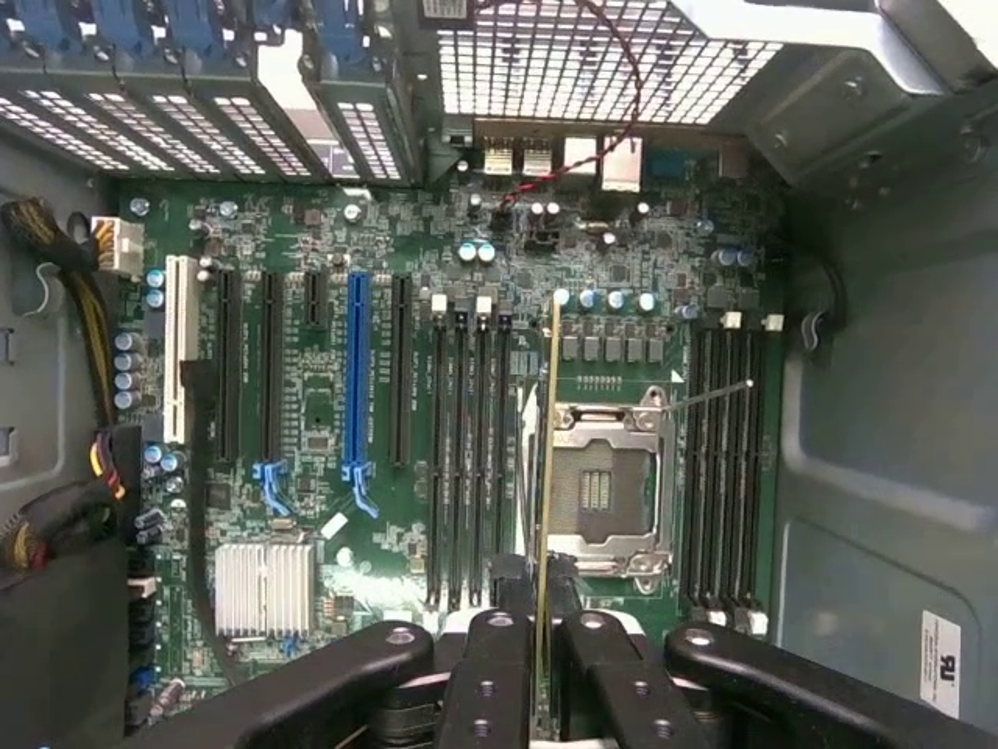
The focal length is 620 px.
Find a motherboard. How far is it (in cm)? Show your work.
Position in the image: (371, 331)
Edge pixels: (145, 444), (777, 410)
Apparent size = √((777 - 145)² + (444 - 410)²) = 633 px
Real size ≈ 31.0 cm
Distance = focal length × real size / apparent size = 620 × 31.0 / 633 = 30.4 cm
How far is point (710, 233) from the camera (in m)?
0.301
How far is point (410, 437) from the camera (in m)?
0.298
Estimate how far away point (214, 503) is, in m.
0.296
